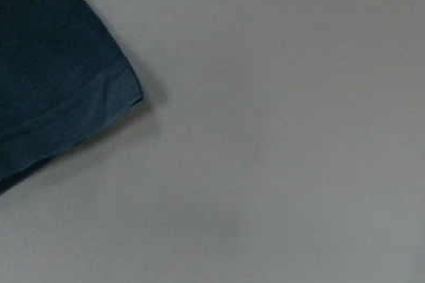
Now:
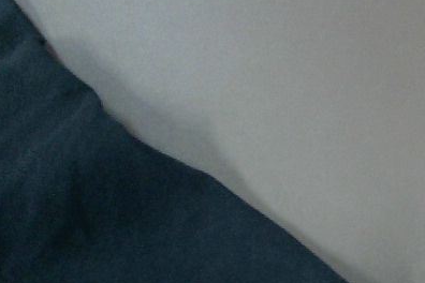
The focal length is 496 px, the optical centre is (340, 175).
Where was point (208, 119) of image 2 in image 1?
out of view
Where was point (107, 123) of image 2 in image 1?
out of view
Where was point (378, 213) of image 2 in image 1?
[191, 62]
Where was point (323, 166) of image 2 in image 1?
[168, 23]
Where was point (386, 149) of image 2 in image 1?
[212, 27]
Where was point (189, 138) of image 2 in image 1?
out of view
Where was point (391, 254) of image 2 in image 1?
[190, 87]
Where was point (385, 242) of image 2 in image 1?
[189, 80]
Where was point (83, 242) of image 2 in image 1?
out of view
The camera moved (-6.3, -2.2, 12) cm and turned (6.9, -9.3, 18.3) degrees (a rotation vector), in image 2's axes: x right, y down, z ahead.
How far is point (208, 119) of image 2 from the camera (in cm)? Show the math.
Same point in image 1: out of view, so can't triangulate
Depth ≈ 19.9 cm
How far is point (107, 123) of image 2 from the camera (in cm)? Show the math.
Same point in image 1: out of view, so can't triangulate
Depth ≈ 18.9 cm
